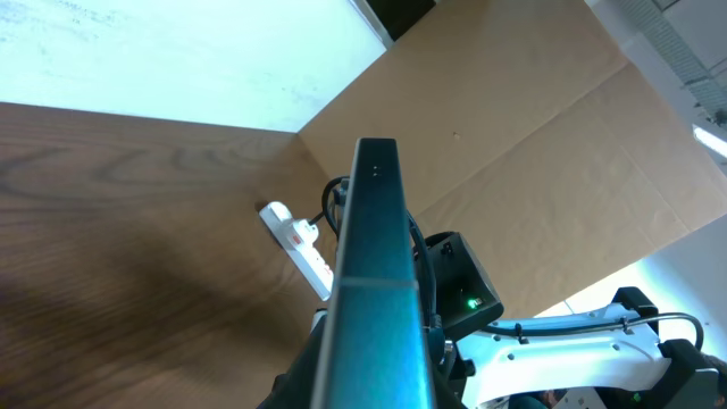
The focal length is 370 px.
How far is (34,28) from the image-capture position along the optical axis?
1.180 feet

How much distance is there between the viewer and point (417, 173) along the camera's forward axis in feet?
3.33

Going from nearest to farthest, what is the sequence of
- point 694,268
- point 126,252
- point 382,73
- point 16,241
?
1. point 16,241
2. point 126,252
3. point 382,73
4. point 694,268

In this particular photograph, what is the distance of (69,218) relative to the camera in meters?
0.39

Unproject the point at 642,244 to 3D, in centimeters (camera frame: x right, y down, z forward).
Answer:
(66.6, 9.7, 88.3)

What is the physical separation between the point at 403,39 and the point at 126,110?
2.247 ft

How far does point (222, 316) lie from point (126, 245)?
0.461 feet

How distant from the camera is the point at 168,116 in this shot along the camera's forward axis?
0.63 meters

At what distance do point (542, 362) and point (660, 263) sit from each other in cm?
331.9

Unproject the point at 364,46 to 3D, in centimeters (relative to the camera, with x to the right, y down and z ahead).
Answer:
(-0.7, -38.0, 88.2)

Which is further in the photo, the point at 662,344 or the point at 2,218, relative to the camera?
the point at 2,218

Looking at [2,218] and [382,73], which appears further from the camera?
[382,73]

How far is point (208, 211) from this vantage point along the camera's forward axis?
0.57m

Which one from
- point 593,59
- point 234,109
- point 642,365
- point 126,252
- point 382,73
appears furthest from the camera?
point 382,73

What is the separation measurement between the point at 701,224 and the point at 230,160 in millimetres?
1054

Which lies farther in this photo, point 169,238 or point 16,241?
point 169,238

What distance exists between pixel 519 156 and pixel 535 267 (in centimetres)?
29.4

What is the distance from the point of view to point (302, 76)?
81.7 centimetres

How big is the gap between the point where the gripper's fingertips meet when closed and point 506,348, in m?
0.25

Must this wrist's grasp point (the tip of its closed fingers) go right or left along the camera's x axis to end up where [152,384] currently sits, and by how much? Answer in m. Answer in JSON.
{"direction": "left", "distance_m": 0.205}

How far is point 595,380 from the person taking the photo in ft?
1.01

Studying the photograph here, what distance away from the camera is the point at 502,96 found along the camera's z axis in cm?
91.9

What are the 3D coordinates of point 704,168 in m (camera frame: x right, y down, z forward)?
(0.762, -0.081, 0.823)

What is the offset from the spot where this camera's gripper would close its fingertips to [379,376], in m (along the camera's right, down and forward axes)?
(0.003, -0.009, -0.041)

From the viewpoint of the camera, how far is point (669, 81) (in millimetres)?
2875

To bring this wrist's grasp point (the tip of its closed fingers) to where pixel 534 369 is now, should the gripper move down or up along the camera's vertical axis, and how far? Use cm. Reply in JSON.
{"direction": "down", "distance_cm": 10.2}

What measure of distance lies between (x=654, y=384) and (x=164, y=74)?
67.7cm
